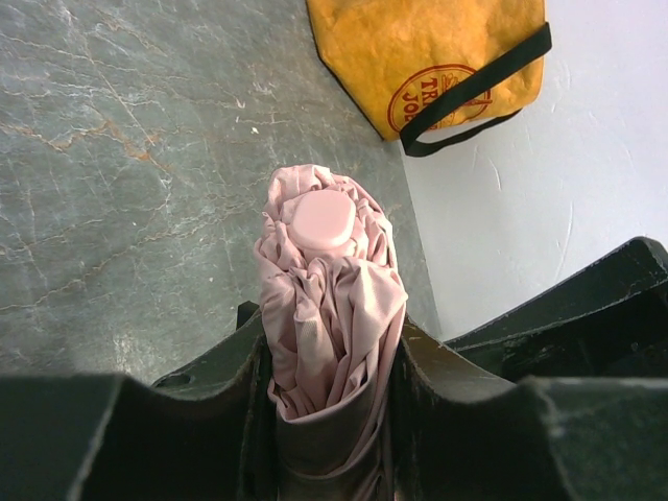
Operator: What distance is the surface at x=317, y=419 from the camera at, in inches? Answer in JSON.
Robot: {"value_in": 3}
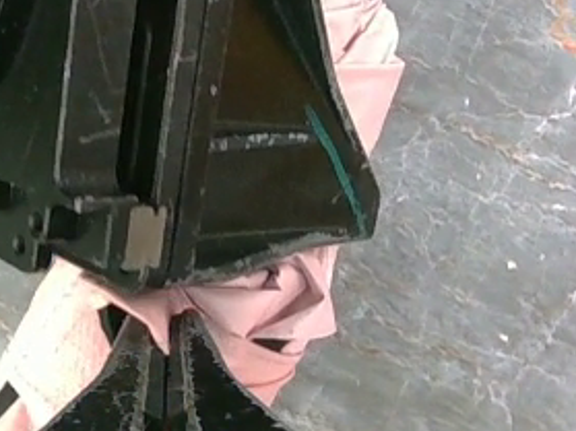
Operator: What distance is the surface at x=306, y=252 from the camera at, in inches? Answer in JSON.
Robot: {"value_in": 7}
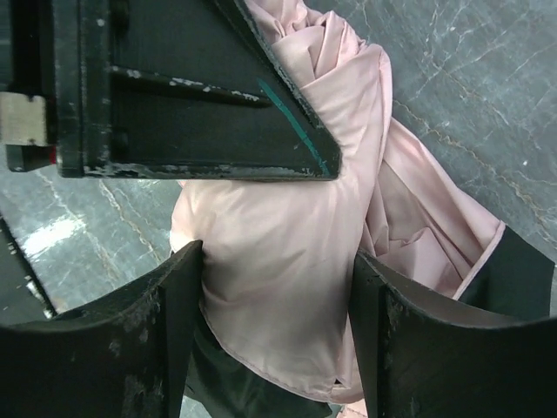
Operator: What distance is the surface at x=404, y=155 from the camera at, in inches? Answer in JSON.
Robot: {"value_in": 6}
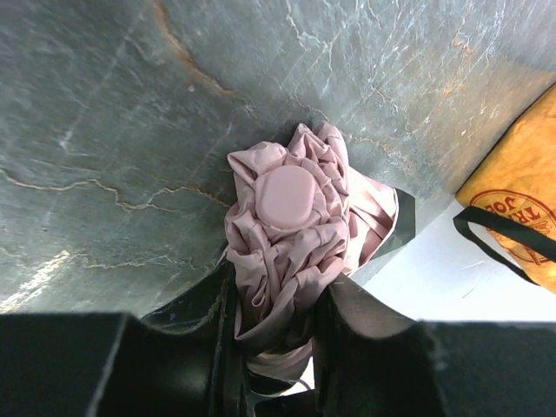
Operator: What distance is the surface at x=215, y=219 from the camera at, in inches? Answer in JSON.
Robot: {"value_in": 5}
